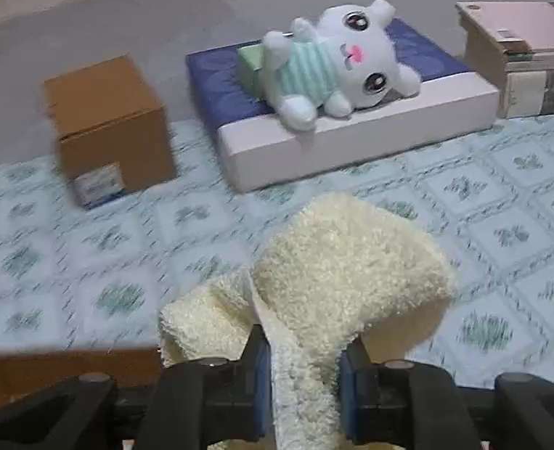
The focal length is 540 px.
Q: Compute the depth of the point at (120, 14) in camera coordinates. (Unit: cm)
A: I'd say 102.7 cm.
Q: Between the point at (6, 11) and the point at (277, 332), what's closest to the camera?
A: the point at (277, 332)
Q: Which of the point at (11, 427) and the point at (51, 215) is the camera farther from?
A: The point at (51, 215) is the farther one.
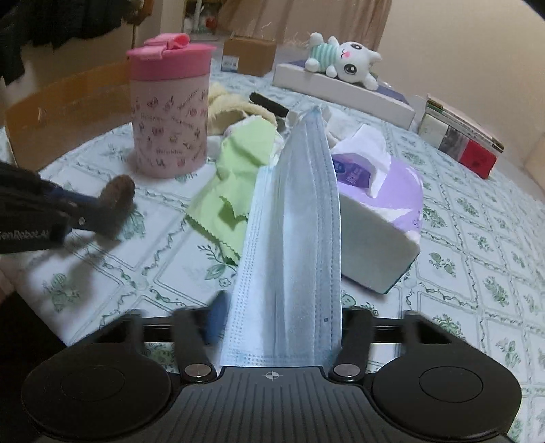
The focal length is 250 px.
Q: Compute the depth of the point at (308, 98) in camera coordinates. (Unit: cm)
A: I'd say 51.2 cm.
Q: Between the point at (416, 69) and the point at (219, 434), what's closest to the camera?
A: the point at (219, 434)
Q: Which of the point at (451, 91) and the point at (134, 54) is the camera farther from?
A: The point at (451, 91) is the farther one.
